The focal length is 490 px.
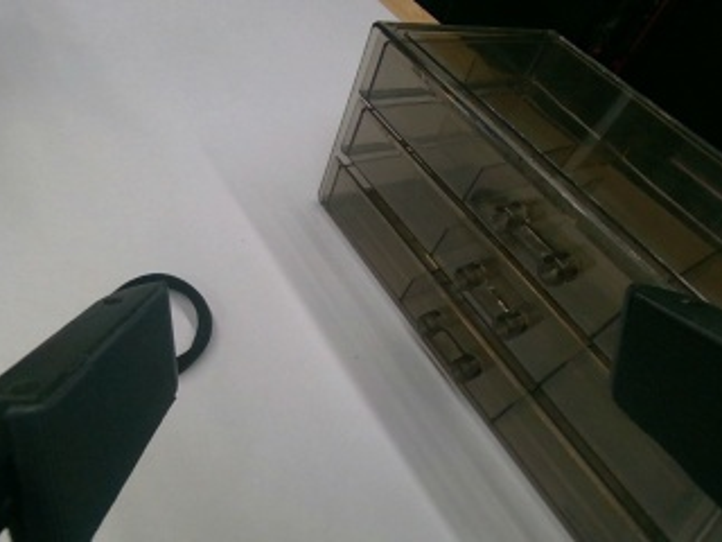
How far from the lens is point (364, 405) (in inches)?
8.22

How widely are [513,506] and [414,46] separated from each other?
19.5 centimetres

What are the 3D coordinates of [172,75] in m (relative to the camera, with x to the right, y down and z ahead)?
(-0.126, -0.131, 0.324)

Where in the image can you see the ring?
[192, 315]

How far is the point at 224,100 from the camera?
32.3cm

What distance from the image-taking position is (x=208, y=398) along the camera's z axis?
0.623 ft

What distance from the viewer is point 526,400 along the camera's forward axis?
0.655 ft

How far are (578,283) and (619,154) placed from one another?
0.132 meters

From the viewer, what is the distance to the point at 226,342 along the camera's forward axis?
0.208 meters

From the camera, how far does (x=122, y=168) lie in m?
0.255

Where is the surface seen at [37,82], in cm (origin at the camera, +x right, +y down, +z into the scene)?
(-18.8, -11.0, 27.8)

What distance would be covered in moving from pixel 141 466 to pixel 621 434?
167mm

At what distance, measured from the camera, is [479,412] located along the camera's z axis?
8.70 inches

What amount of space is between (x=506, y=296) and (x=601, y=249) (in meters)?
0.044

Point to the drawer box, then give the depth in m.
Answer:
(504, 260), 0.192 m

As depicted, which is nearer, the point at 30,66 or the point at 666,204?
the point at 666,204

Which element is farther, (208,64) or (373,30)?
(208,64)

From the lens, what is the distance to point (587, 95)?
27.2cm

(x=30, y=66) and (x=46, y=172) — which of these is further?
(x=30, y=66)
